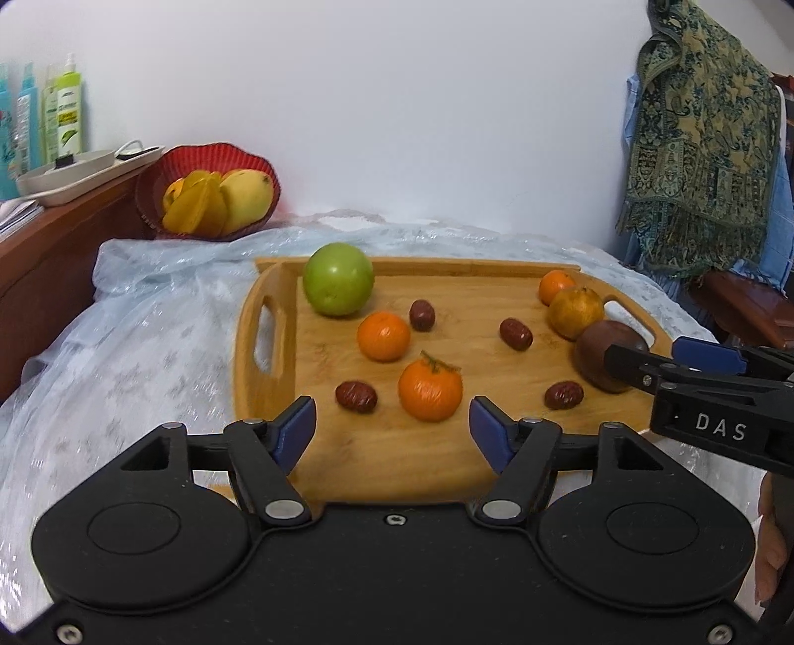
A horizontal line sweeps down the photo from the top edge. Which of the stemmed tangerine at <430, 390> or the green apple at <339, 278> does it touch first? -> the green apple
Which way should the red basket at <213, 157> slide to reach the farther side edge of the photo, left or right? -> right
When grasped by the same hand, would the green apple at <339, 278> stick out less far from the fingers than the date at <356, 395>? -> no
